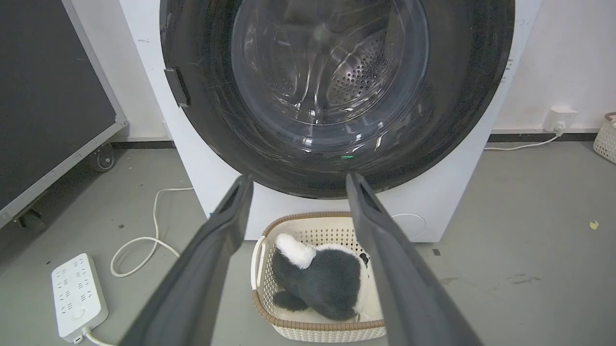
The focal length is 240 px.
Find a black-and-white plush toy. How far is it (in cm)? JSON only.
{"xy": [319, 272], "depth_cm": 47.3}
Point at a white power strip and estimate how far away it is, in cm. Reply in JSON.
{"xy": [82, 311], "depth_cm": 52.0}
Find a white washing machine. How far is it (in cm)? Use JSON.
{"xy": [326, 88], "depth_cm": 42.5}
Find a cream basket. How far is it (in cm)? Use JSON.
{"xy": [317, 228], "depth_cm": 56.6}
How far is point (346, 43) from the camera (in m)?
0.376
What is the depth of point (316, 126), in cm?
46.4
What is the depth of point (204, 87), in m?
0.377
